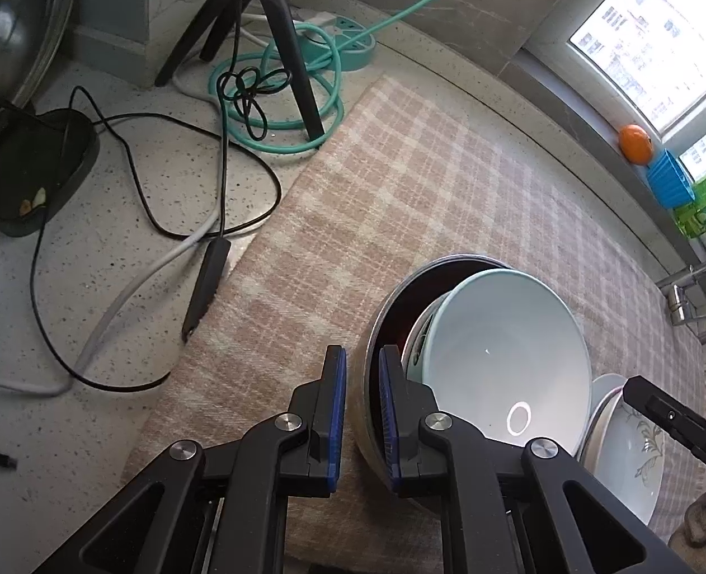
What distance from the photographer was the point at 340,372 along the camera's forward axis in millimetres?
105

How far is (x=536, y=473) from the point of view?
5.8 centimetres

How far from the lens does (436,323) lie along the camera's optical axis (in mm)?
136

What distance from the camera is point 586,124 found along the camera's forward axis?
0.404 metres

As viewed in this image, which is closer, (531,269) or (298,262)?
(298,262)

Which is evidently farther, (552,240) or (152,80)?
(552,240)

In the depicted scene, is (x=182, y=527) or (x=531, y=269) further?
(x=531, y=269)

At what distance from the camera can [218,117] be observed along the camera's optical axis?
281 millimetres

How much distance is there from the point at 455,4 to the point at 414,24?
0.071 meters

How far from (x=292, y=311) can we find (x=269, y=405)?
6.1 centimetres

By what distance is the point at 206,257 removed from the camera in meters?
0.221

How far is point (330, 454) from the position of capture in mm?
74

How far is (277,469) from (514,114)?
0.547 metres

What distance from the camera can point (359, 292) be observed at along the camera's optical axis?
0.233 meters

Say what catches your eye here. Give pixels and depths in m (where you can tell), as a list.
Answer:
- green cable coil [279,118]
- plaid cloth [424,186]: 0.286 m
- tripod [279,34]: 0.205 m
- light blue bowl [508,365]: 0.158 m

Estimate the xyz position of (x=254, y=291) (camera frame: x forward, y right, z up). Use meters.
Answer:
(0.205, -0.060, -0.003)

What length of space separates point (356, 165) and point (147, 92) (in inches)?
9.25

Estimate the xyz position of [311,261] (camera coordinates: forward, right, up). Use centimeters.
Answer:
(22.9, -2.8, 1.7)
